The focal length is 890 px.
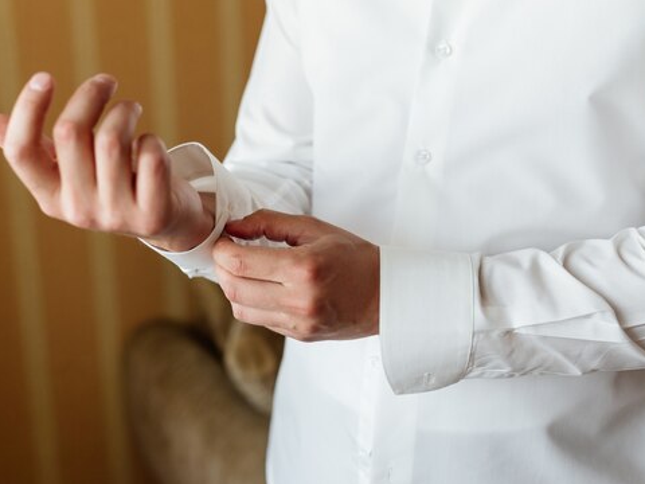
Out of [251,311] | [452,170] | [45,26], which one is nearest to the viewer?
[251,311]

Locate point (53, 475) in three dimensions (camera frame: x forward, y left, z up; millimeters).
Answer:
(2143, 651, -564)

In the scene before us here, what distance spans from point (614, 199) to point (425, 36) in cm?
23

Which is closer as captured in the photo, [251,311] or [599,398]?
[251,311]

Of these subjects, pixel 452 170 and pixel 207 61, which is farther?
pixel 207 61

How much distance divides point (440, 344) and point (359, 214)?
0.24 metres

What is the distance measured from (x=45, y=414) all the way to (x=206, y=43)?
956 mm

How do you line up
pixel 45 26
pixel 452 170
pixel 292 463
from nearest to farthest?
pixel 452 170
pixel 292 463
pixel 45 26

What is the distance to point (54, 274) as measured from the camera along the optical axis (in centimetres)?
203

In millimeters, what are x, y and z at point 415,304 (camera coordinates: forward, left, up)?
(717, -75, -50)

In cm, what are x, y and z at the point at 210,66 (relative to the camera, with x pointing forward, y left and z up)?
(213, 27, 42)

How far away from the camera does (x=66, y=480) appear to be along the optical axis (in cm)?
217

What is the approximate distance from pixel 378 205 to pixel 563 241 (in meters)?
0.19

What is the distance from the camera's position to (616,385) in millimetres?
865

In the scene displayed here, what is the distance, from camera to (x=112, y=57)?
1.98m

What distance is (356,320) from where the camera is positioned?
0.71 m

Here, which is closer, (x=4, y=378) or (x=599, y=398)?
(x=599, y=398)

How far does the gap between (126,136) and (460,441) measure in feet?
1.50

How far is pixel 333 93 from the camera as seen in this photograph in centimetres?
93

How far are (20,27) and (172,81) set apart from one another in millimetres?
364

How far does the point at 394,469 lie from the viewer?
0.89 m

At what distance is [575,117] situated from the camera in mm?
807

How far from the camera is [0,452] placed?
6.75ft
